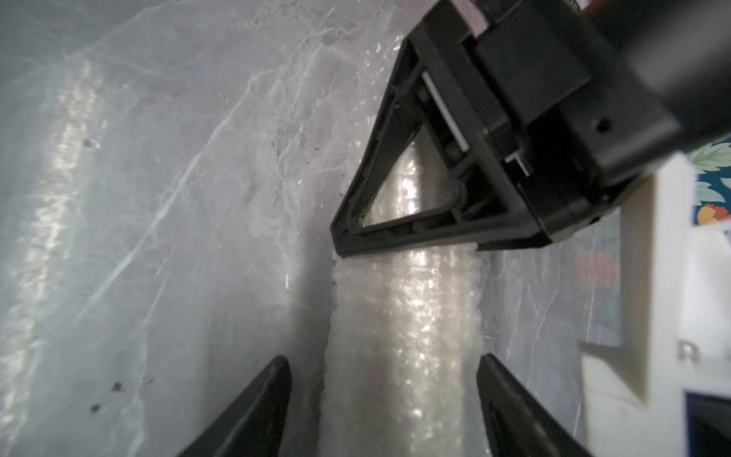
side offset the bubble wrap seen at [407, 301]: right by 1.2 cm
